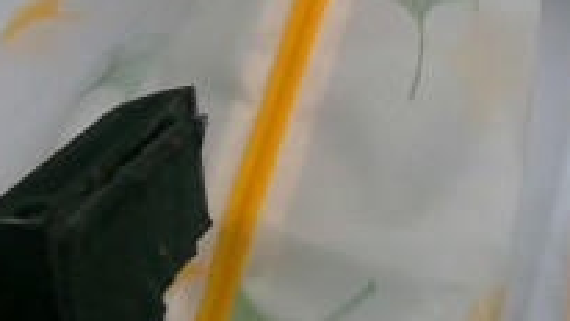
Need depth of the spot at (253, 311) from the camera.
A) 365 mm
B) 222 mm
B

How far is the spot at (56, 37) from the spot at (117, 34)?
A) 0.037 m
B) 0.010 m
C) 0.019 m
A

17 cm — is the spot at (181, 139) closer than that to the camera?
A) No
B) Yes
B

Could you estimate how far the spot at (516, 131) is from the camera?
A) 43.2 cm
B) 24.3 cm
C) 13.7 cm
B

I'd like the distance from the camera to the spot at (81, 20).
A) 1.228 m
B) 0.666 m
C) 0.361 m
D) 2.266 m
C

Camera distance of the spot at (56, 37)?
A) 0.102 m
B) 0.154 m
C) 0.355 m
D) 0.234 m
C

